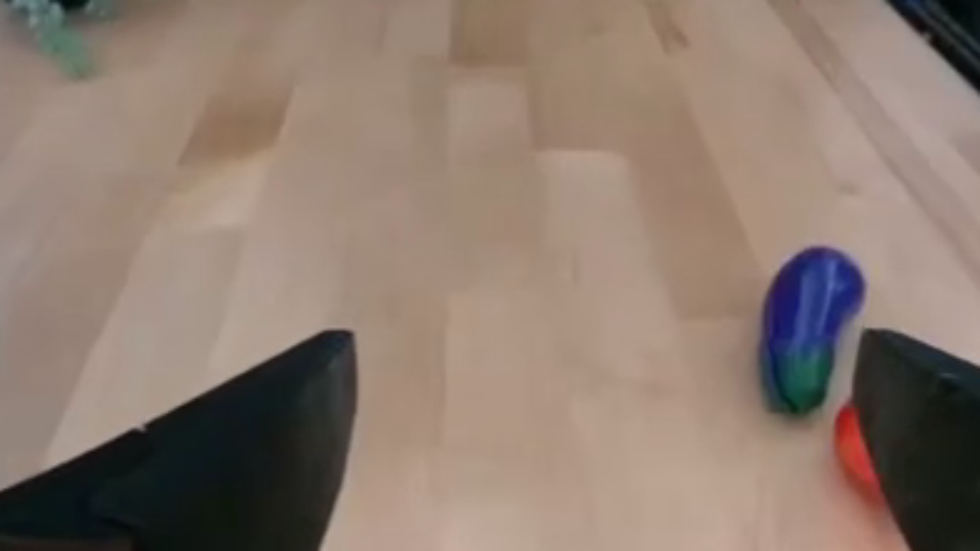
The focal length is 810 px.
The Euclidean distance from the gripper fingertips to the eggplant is 9.0 inches.
